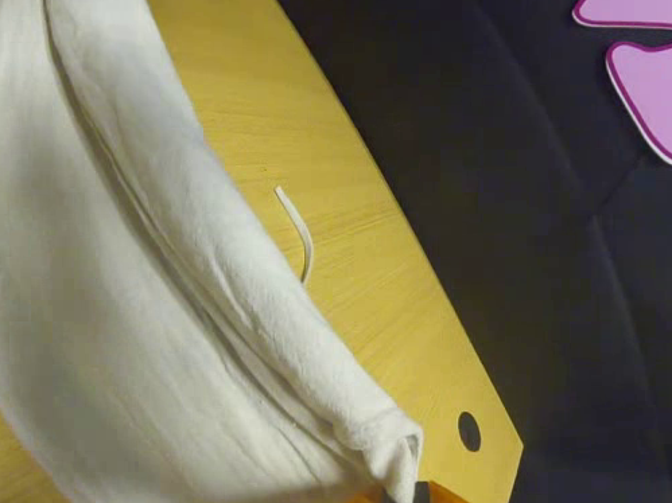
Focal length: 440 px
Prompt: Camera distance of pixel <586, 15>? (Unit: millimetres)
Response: 352 mm

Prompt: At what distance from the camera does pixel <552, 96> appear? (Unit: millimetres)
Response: 411 mm

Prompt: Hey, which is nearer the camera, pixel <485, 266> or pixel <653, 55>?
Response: pixel <653, 55>

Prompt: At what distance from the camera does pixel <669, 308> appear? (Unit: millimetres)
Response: 389 mm

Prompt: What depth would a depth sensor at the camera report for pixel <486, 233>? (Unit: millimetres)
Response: 516 mm

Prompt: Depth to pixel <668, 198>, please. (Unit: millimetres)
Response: 365 mm

